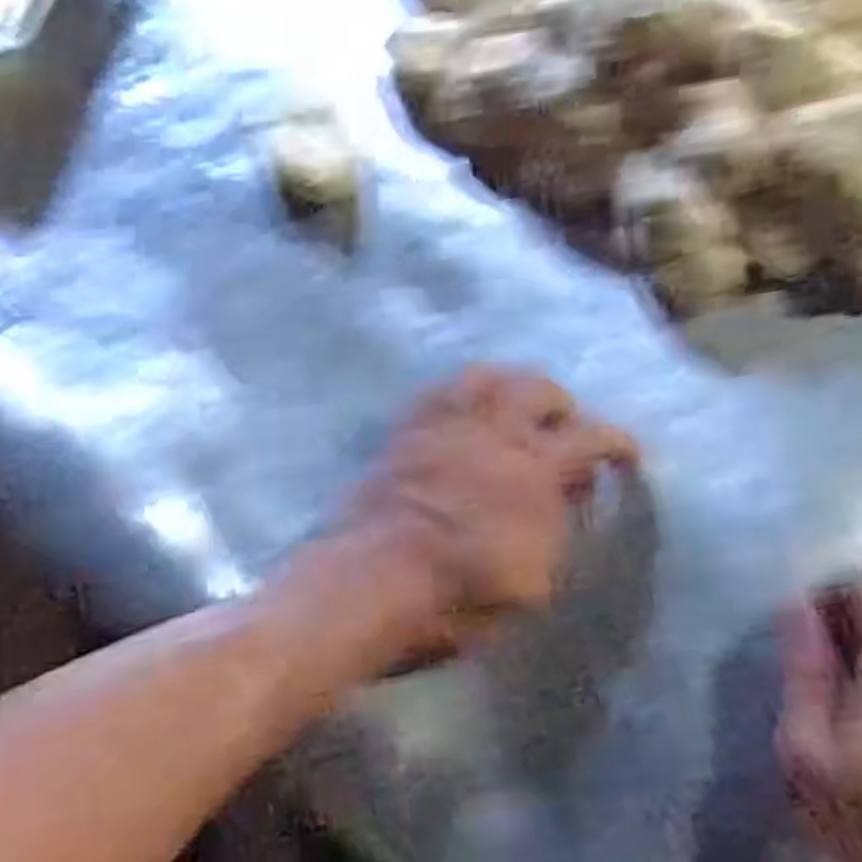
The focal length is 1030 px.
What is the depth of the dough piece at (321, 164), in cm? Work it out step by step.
Edges: (317, 114), (317, 214)
Real size: about 5.6 cm
Size in pixels = 214 - 114 = 100 px
Distance from the camera = focal length * real size / size in pixels = 1030 * 5.6 / 100 = 57.7 cm
